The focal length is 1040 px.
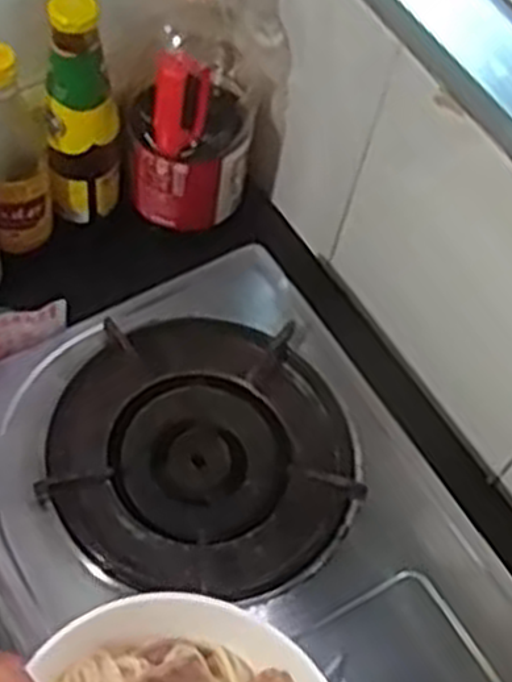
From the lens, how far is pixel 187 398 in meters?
0.823

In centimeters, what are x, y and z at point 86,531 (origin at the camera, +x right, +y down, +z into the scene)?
(-12.8, 14.3, 76.8)

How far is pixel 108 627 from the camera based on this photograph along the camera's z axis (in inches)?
18.37

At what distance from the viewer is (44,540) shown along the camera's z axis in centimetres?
82.4

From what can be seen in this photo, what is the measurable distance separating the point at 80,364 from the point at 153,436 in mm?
91

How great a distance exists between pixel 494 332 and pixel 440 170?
146mm

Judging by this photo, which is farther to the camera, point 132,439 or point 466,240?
point 466,240

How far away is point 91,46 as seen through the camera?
0.821 m

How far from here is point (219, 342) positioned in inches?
33.45

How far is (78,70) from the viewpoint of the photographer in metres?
0.833

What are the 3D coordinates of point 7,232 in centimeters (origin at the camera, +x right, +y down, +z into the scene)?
(-22.7, -9.9, 92.8)

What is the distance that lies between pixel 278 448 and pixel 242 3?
1.333ft

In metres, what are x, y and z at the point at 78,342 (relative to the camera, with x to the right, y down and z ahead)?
(-0.146, 0.002, 0.839)

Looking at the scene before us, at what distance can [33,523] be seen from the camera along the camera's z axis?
82.5 cm

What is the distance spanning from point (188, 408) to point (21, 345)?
0.143 meters

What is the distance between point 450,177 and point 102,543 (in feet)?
1.331

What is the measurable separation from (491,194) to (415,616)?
13.35 inches

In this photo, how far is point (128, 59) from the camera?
931mm

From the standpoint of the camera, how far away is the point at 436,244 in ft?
3.015
